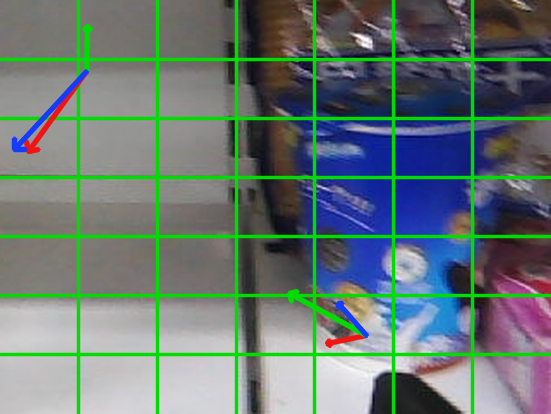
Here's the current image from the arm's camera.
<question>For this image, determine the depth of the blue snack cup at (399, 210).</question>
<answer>13.2 in</answer>
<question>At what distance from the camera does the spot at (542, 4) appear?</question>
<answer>19.1 in</answer>
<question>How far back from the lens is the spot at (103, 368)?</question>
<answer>14.1 in</answer>
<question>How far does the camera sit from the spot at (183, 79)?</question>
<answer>22.3 in</answer>
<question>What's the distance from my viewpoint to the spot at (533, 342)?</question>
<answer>12.6 in</answer>
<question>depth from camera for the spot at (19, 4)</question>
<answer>21.7 in</answer>
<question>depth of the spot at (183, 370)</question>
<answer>14.2 in</answer>
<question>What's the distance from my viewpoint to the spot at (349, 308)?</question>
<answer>14.1 in</answer>
